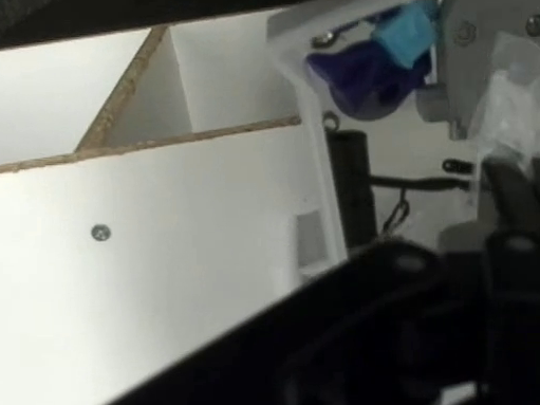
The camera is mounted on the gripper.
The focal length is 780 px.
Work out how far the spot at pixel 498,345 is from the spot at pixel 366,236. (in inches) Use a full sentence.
The real-world distance between the spot at pixel 498,345 and the spot at pixel 366,236 is approximately 4.6 inches.

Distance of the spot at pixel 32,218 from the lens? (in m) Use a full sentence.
Relative to the camera, the spot at pixel 32,218 sits at a depth of 0.337 metres.

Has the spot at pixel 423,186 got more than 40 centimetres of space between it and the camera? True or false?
False.

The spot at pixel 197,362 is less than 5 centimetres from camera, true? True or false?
False.

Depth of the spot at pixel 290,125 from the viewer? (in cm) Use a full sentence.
The estimated depth of the spot at pixel 290,125 from the camera is 32.5 centimetres.

